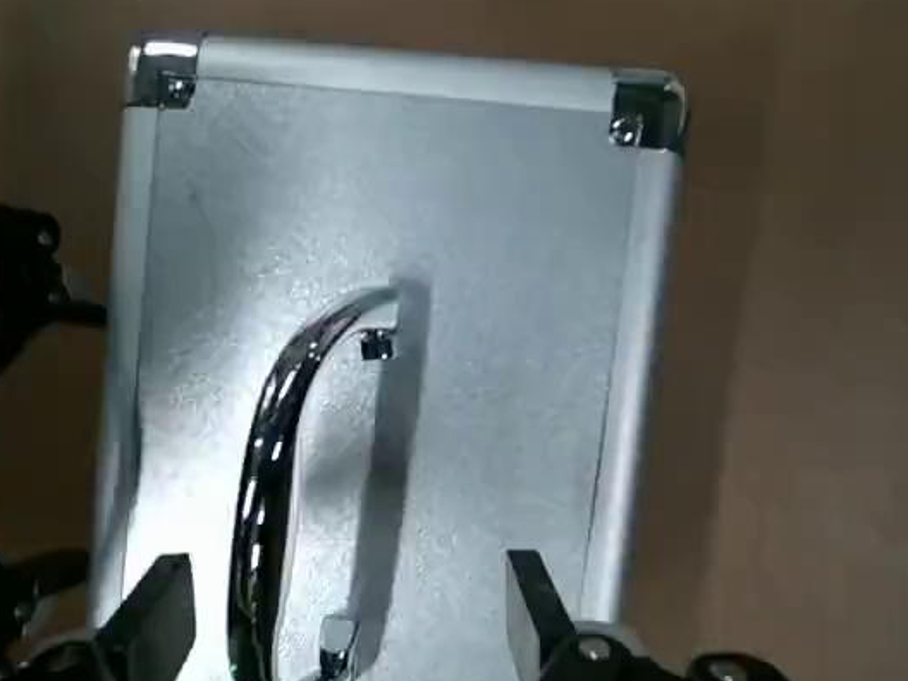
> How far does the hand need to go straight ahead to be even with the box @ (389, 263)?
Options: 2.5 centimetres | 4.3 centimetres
4.3 centimetres
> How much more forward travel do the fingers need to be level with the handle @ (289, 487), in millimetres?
11 millimetres
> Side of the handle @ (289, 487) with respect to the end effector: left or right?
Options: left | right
left
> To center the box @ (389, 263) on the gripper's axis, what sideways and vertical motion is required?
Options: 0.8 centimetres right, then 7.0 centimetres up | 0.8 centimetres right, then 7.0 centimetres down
0.8 centimetres right, then 7.0 centimetres up
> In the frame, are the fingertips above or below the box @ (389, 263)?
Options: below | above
below
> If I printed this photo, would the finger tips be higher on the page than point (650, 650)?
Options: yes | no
yes
